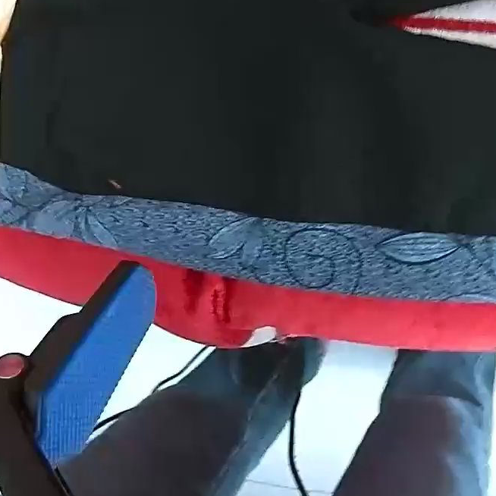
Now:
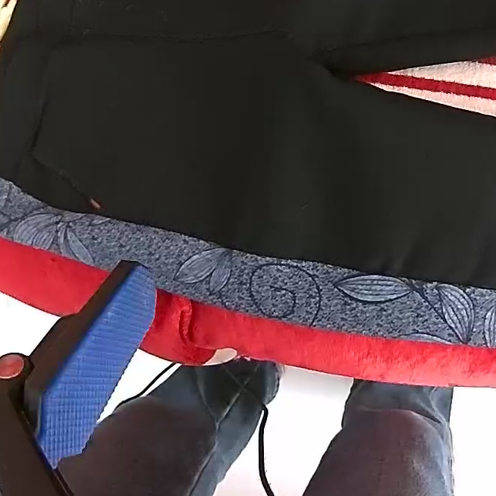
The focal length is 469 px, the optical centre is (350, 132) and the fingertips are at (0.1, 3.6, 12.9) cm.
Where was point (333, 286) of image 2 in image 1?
[374, 248]
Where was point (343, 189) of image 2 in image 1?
[378, 142]
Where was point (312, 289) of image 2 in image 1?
[351, 254]
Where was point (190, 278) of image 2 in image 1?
[220, 253]
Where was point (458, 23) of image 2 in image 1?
out of view
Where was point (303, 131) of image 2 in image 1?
[332, 84]
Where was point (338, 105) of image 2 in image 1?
[368, 54]
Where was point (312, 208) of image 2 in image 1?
[346, 165]
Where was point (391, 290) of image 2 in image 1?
[437, 248]
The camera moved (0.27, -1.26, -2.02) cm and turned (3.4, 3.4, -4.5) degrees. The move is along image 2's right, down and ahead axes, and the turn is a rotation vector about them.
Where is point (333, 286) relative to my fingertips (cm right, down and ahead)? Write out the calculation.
In image 1: (374, 248)
Lens distortion: small
Corrected for the turn = (374, 248) rotated by (-3.4, -3.4, 4.5) degrees = (336, 278)
Shift in y = 278 − 286 = -8 px, too small to triangulate
Depth by eye ≈ 29.2 cm
Right of the camera ≈ -1.1 cm
Down from the camera ≈ 10.0 cm
From the fingertips = (right, down, depth) − fingertips = (-1.1, 10.0, 29.2) − (0.1, 3.6, 12.9) = (-1.2, 6.4, 16.3) cm
Is that point where the fingertips would close? no
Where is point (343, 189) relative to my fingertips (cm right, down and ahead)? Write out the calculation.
In image 1: (378, 142)
Lens distortion: small
Corrected for the turn = (378, 142) rotated by (-3.4, -3.4, 4.5) degrees = (348, 171)
Shift in y = 171 − 189 = -18 px
Pixels from centre = 171 − 132 = 39 px
Depth = (focal length × move down − pixels from centre × move ahead) ÷ shift = (469 × (-1.26) − 39 × (-2.02)) ÷ (-18) = (-590.94 − (-78.78)) ÷ (-18) = -512.16 ÷ (-18) = 28.5 cm
Right of the camera = (x − centre x) × depth ÷ focal length = (343 − 350) × 28.5 ÷ 469 = -0.4 cm
Down from the camera = (y − centre y) × depth ÷ focal length = (189 − 132) × 28.5 ÷ 469 = 3.5 cm
From the fingertips = (right, down, depth) − fingertips = (-0.4, 3.5, 28.5) − (0.1, 3.6, 12.9) = (-0.5, -0.1, 15.6) cm
Is that point where the fingertips would close? no
